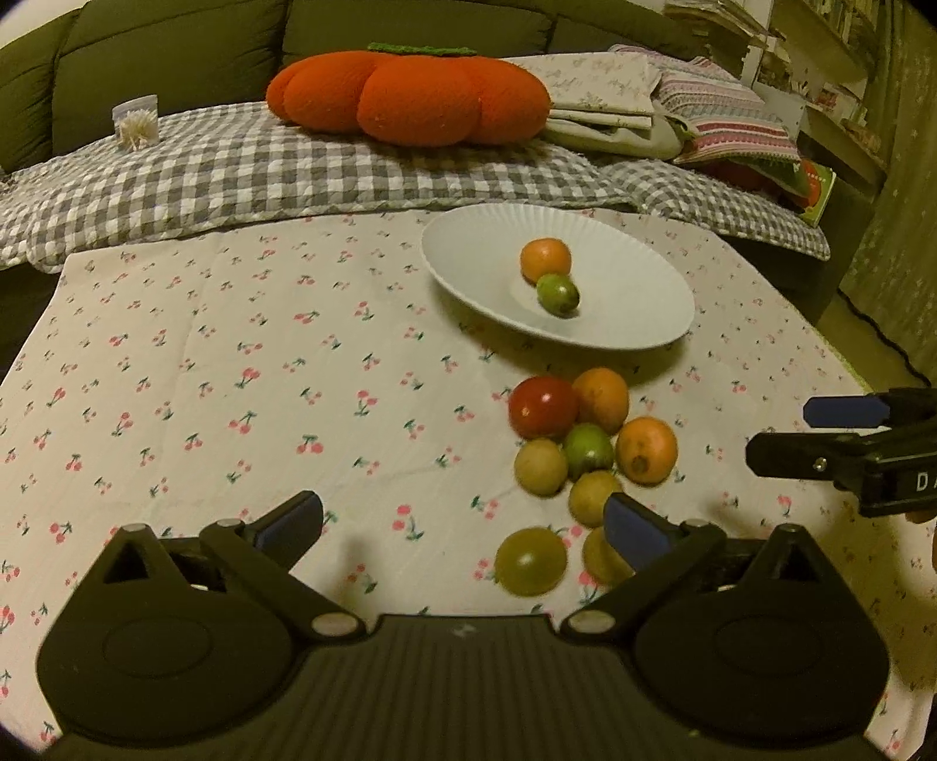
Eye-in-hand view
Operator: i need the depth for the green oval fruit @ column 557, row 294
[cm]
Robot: 30.1 cm
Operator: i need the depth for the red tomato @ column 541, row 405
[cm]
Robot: 22.1 cm
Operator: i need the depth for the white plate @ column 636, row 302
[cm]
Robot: 31.9 cm
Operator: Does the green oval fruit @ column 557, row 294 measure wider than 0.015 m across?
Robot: Yes
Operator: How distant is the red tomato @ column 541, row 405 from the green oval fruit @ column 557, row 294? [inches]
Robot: 4.5 in
